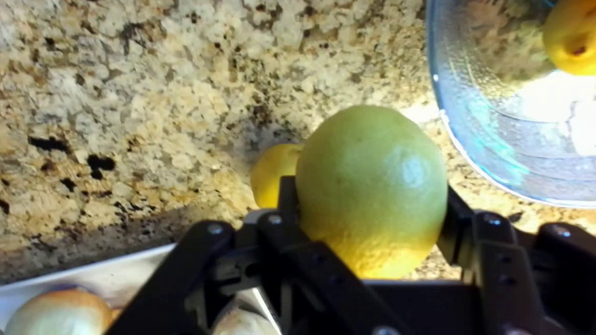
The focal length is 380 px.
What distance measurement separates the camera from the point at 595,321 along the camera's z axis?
0.107 m

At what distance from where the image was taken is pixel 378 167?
4.83 inches

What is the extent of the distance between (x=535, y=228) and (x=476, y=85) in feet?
0.729

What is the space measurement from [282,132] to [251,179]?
0.158 feet

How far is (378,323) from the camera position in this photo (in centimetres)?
7.3

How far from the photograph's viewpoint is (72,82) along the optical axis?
10.94 inches

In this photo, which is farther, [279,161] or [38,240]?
[38,240]

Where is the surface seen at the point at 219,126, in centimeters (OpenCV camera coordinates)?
(-6.4, -3.4, 30.8)

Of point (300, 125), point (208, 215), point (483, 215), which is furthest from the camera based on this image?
point (208, 215)

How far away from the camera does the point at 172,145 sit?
0.316 metres

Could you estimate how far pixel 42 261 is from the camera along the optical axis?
1.262ft

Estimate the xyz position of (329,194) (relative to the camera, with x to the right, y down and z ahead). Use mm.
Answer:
(11, 9, 127)

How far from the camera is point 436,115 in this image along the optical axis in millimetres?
318

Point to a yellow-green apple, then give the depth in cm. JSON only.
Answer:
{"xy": [369, 161], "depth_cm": 12.4}

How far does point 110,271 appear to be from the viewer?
1.245 feet

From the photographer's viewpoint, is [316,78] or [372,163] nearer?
[372,163]

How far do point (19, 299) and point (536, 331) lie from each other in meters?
0.452

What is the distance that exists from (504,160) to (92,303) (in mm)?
382

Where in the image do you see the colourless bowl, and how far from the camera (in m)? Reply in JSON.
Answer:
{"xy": [491, 150], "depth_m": 0.241}
